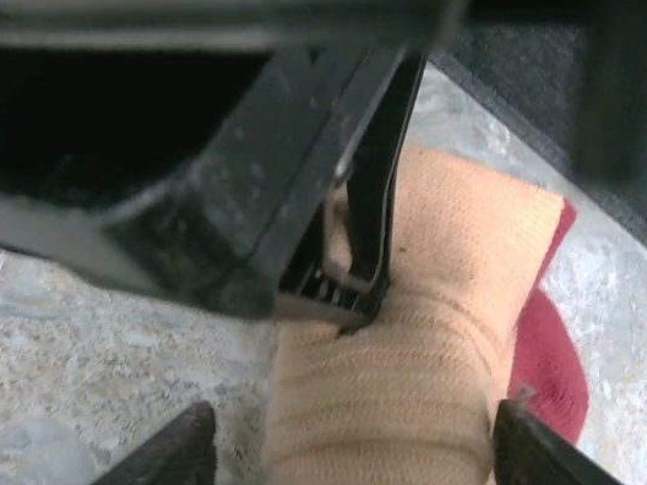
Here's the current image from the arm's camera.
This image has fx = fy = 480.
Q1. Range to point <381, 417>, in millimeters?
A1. About 96 millimeters.

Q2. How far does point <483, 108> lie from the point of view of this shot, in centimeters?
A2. Somewhere near 20 centimeters.

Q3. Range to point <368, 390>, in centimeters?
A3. The depth is 10 centimeters.

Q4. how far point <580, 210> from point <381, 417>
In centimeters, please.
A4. I'd say 15 centimeters.

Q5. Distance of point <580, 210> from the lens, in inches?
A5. Around 8 inches.

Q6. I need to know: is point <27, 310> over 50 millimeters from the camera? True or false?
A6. true

